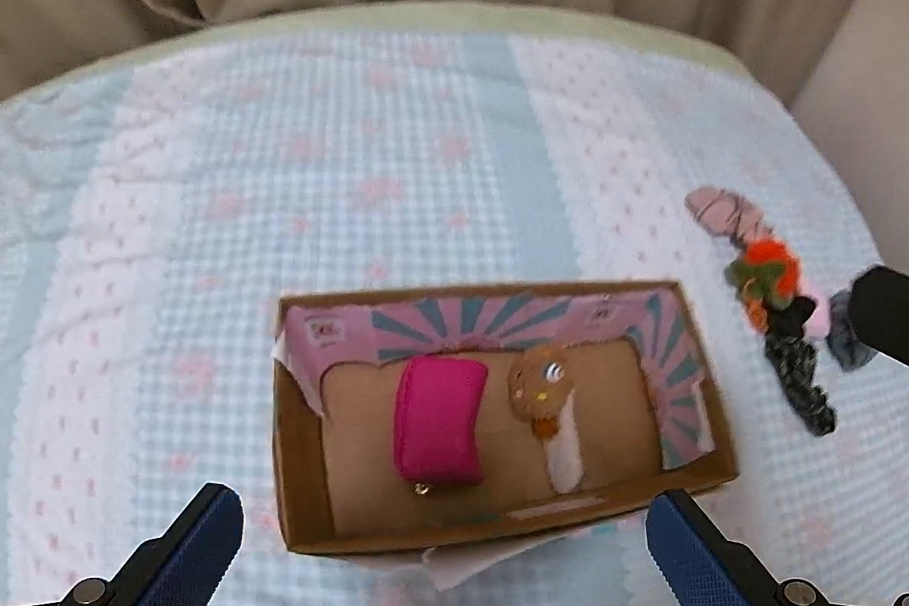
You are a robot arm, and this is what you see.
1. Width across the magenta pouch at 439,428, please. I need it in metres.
0.064 m
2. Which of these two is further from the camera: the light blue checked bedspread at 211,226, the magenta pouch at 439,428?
the light blue checked bedspread
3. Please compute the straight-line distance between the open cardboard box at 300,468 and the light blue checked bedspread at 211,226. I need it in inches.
12.2 in
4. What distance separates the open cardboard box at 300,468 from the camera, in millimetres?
323 mm
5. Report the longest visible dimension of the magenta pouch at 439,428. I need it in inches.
4.1 in
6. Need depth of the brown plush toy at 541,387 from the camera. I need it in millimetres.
394 mm
